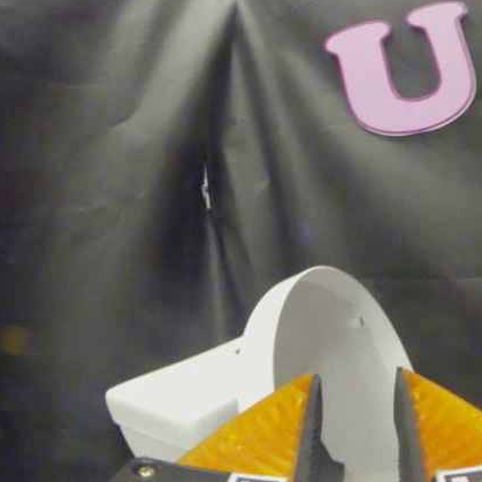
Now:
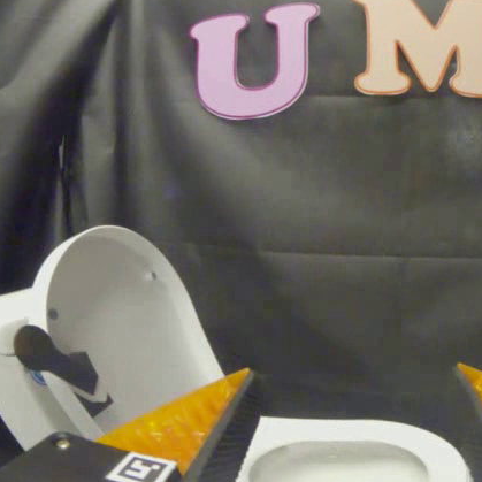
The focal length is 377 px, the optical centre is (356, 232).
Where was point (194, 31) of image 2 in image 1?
[330, 45]
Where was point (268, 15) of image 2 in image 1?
[411, 18]
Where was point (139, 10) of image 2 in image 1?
[255, 32]
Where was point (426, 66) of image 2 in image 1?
out of view
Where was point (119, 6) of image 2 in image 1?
[233, 28]
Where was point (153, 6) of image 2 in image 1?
[269, 26]
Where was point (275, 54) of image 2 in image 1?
[432, 59]
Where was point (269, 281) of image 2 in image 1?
[473, 308]
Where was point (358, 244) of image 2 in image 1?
out of view
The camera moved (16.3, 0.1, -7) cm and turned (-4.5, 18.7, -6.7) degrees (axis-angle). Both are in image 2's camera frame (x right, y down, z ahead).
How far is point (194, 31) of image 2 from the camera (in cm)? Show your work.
Same point in image 1: (330, 45)
Lens distortion: too large to triangulate
Depth by eye ≈ 76.4 cm
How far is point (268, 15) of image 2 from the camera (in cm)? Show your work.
Same point in image 1: (411, 18)
Lens distortion: too large to triangulate
Depth by eye ≈ 74.5 cm
